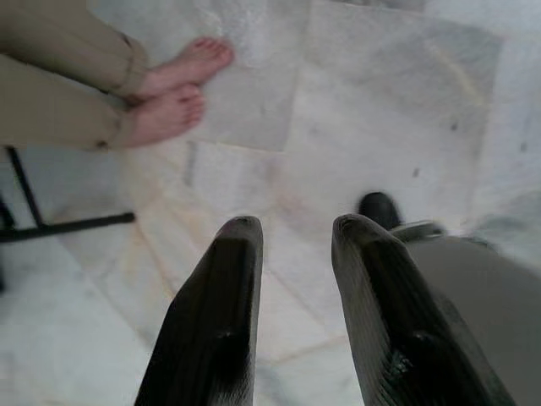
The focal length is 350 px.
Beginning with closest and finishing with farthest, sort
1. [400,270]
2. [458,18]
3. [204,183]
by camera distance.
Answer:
1. [400,270]
2. [458,18]
3. [204,183]

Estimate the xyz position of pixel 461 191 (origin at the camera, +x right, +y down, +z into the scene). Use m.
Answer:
(0.317, -0.019, 0.580)

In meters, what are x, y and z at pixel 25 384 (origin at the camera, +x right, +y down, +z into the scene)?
(-0.637, 0.466, 0.885)

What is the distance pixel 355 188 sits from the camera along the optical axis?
2.066 ft

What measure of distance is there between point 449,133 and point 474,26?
0.178 metres

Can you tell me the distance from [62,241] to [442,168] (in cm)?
87.2

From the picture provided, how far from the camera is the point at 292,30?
0.655 m

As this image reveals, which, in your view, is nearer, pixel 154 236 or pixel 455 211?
pixel 455 211

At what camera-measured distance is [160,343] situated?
6.1cm

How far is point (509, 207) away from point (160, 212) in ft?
2.185

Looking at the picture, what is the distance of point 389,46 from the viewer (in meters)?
0.607

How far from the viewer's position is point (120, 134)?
2.076 feet

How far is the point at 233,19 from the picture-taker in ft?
2.252

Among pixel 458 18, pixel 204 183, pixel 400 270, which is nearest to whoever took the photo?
pixel 400 270

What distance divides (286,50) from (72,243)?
0.682 metres

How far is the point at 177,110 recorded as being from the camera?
0.686 m

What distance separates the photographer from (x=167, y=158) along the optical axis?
74.5 centimetres

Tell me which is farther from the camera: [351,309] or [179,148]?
[179,148]

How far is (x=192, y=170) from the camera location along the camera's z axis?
0.724 meters

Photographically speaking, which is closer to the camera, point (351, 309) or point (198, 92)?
point (351, 309)

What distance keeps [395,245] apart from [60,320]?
1.002 m

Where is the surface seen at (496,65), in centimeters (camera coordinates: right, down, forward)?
(36.3, -22.4, 56.1)

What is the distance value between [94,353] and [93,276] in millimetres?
189
